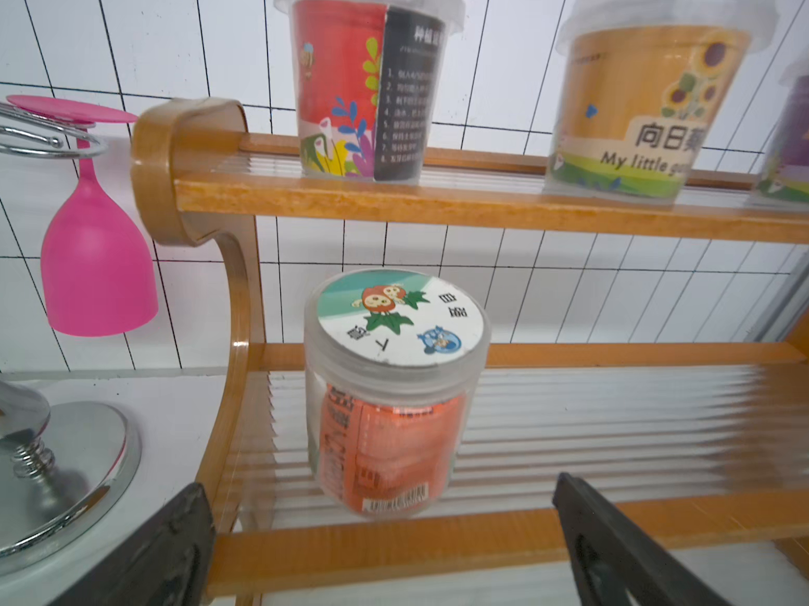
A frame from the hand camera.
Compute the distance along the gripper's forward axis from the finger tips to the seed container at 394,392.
~0.038 metres
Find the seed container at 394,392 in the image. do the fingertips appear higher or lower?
lower
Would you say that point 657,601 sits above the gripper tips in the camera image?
no
